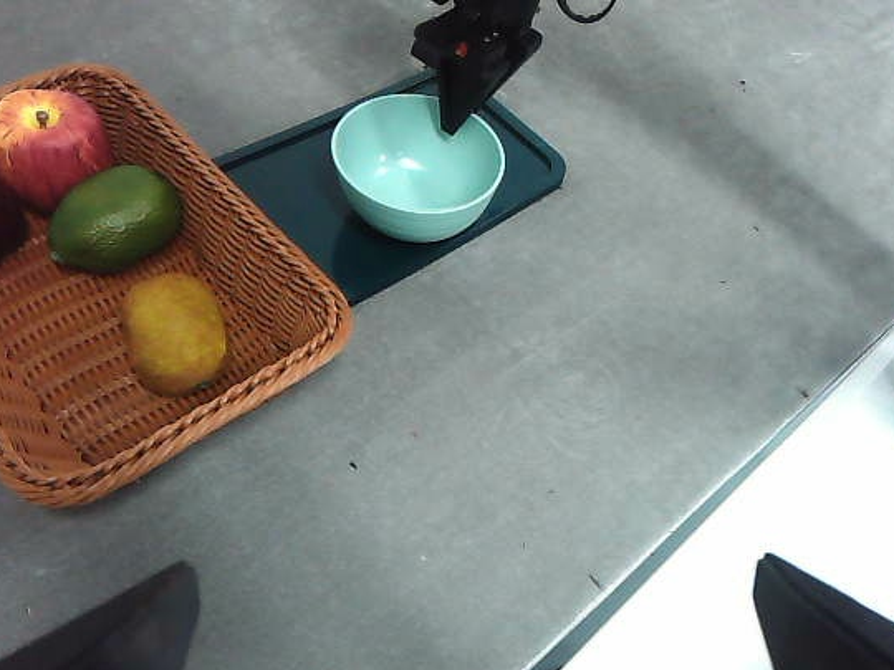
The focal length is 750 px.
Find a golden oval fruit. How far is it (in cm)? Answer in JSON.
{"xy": [174, 331], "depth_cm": 41.8}
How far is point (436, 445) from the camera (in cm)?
46.7
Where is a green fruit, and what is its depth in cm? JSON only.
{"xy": [113, 217], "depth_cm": 45.2}
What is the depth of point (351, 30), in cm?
68.0
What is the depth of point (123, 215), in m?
0.454
